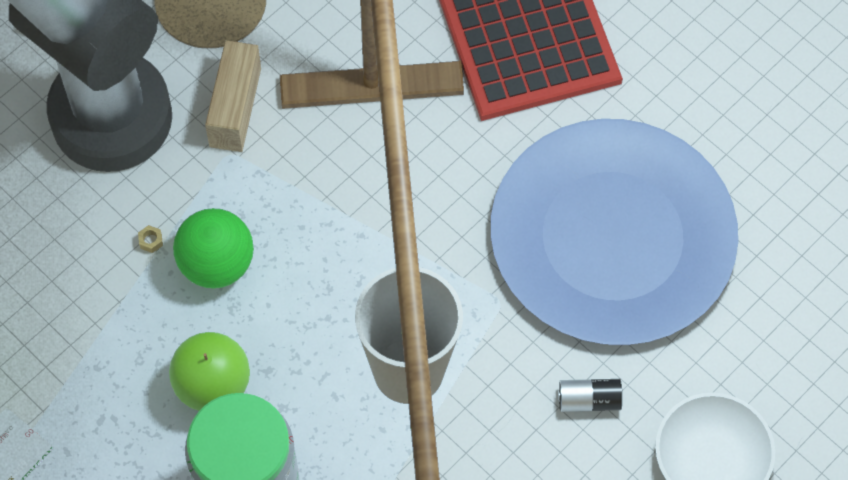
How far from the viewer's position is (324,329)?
5.626ft

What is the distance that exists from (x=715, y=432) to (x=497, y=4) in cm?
43.2

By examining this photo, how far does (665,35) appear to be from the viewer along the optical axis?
1831 millimetres

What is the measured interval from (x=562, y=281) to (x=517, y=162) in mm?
112

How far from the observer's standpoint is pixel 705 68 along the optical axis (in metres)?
1.818

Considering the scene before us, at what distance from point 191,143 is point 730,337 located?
0.492m

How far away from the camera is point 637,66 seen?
1.818 meters

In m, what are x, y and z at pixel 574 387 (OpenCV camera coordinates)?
(0.122, 0.120, 1.669)

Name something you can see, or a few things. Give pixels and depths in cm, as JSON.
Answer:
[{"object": "battery", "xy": [590, 395], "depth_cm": 166.7}, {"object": "plate", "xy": [614, 231], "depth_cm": 174.9}]

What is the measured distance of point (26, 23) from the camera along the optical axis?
5.296 ft

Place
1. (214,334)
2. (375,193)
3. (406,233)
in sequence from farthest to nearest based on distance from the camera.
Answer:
(375,193), (214,334), (406,233)

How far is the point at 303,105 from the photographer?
5.886 feet

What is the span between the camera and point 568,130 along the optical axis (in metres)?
1.773

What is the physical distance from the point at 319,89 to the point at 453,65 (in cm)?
12.0

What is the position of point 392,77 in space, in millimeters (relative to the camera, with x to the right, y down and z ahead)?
(-20, -104, 1316)

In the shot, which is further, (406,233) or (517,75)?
(517,75)

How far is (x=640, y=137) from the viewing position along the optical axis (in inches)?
69.83
